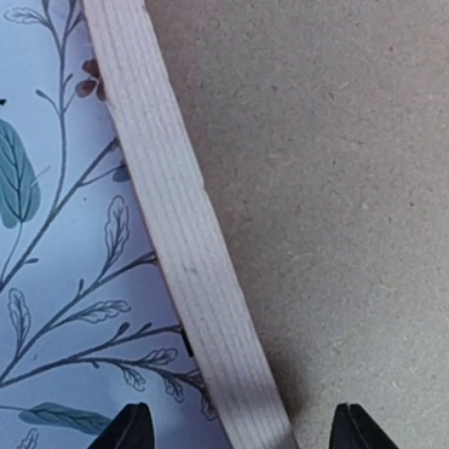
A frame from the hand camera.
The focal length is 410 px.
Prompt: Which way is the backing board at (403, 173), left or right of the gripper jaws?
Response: right

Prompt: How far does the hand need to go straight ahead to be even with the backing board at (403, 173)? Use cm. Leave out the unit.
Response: 5.6

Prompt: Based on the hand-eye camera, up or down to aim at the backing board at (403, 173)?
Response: up

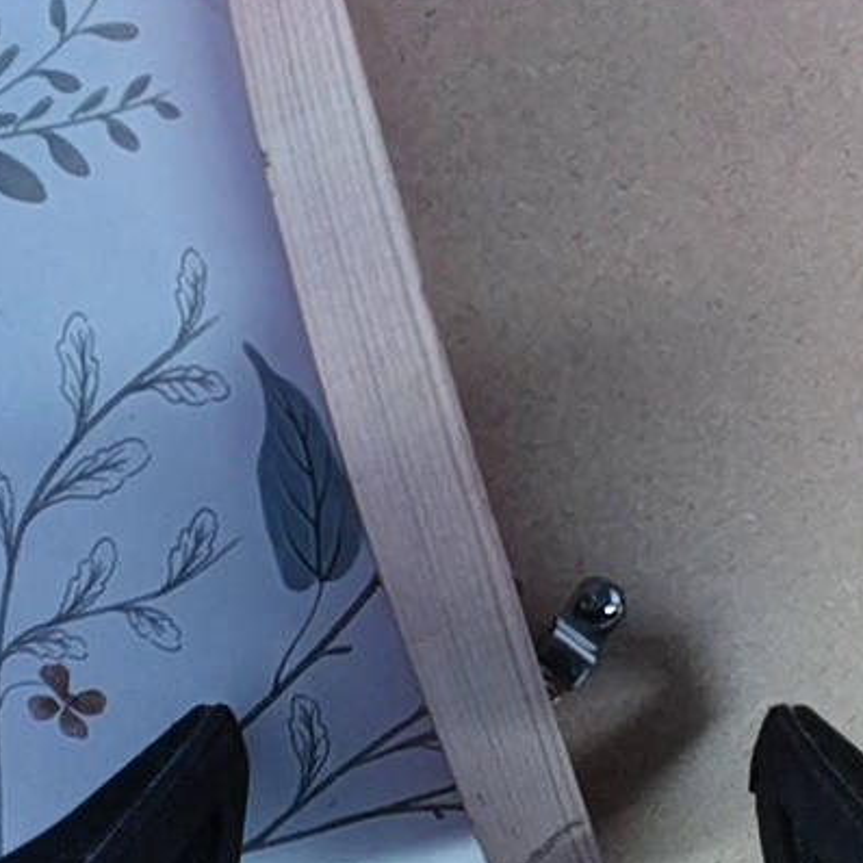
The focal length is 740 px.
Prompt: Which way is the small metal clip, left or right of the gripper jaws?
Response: right

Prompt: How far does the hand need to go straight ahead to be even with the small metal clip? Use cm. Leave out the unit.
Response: 1.2

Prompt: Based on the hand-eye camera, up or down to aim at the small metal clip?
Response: up

